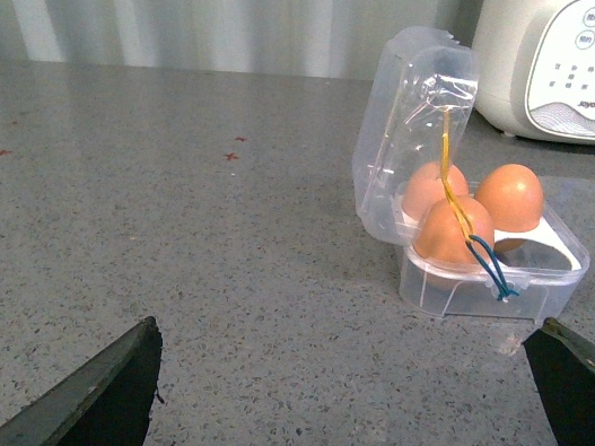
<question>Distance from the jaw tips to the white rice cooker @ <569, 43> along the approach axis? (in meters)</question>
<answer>0.374 meters.</answer>
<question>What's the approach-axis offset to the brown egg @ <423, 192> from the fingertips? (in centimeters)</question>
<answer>16.4 centimeters.</answer>
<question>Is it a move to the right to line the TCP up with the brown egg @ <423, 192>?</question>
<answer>Yes.</answer>
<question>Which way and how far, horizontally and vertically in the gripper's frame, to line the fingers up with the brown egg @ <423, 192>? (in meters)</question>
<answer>Right by 0.061 meters and down by 0.038 meters.</answer>
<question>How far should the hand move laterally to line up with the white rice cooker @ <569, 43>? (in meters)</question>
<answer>Right by 0.240 meters.</answer>
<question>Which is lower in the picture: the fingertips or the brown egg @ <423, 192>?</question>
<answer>The fingertips.</answer>
